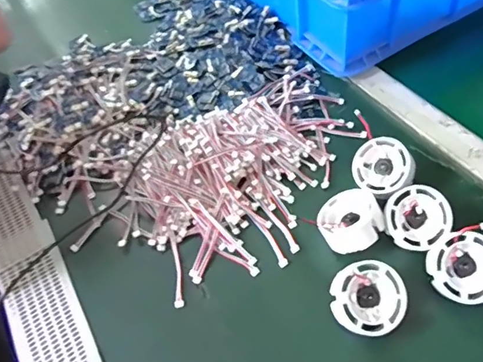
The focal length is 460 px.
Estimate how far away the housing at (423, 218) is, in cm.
40.3
